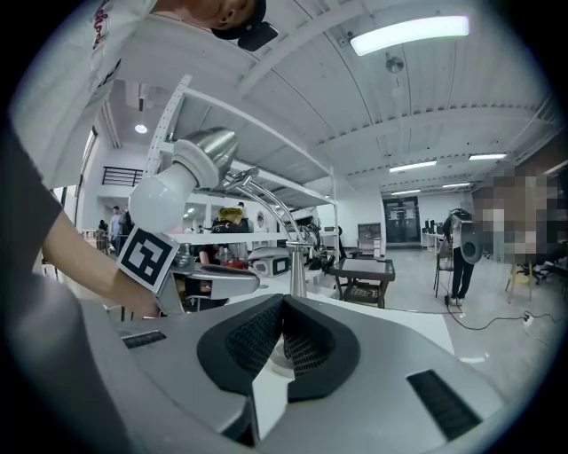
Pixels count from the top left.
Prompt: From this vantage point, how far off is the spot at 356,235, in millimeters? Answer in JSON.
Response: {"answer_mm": 4755}

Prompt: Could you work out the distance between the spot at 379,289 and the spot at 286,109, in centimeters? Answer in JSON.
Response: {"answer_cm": 272.1}

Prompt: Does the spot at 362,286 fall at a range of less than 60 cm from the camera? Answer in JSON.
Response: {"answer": false}

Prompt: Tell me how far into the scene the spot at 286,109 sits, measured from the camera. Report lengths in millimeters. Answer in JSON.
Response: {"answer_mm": 1648}

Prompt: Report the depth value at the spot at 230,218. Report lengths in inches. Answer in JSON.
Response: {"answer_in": 39.2}

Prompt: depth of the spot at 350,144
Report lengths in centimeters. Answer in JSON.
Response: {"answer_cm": 225.0}

